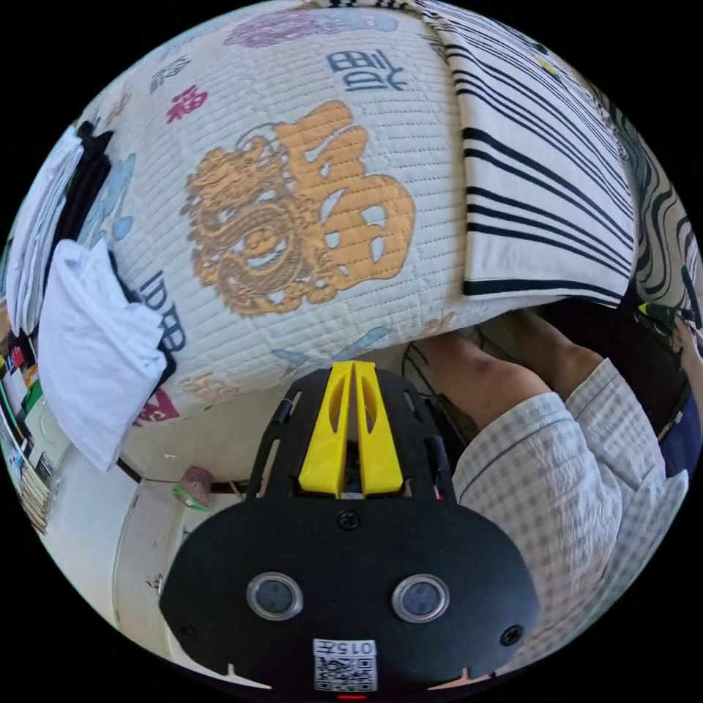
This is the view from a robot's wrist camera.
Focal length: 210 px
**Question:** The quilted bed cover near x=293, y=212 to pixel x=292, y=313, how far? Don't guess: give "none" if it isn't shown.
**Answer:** 9.0 centimetres.

